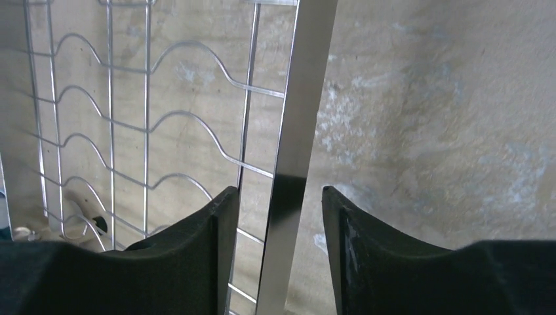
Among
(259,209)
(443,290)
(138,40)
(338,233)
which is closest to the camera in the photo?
(443,290)

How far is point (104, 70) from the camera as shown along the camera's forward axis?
278mm

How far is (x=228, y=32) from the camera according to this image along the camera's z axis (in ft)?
0.647

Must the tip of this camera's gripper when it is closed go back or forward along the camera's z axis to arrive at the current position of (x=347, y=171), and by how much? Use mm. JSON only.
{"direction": "forward", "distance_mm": 22}

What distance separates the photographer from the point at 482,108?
0.437ft

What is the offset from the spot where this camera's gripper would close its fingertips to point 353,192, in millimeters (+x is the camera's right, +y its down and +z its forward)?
(44, 3, 23)

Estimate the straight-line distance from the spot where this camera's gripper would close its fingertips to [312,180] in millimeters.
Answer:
41

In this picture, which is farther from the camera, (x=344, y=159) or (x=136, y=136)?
(x=136, y=136)

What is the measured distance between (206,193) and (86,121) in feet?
0.607

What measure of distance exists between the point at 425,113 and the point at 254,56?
113 mm

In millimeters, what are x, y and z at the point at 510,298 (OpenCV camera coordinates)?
(25, 15, 31)

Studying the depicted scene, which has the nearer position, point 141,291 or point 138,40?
point 141,291

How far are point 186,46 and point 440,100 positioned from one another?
7.15 inches

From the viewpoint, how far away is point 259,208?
0.692 feet

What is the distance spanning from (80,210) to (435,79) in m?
0.400

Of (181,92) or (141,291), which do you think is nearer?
(141,291)

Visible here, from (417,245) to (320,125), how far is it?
0.365 feet

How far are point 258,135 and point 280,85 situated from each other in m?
0.038

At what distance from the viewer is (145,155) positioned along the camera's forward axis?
269 mm

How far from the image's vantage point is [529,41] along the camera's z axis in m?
0.121

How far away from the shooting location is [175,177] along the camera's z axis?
25.2 cm

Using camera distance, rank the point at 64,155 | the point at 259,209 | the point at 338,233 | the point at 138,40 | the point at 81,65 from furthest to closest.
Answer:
the point at 64,155 > the point at 81,65 > the point at 138,40 > the point at 259,209 > the point at 338,233

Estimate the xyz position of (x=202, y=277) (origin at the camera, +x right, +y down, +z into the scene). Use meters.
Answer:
(-0.023, 0.033, 0.082)

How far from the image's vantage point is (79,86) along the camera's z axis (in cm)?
30.6

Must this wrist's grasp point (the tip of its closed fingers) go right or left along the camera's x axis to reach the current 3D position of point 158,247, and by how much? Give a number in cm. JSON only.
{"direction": "left", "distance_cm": 3.0}

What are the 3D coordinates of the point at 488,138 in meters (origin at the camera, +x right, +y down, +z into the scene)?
(0.098, -0.012, 0.134)

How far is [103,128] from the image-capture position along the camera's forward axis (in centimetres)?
29.7
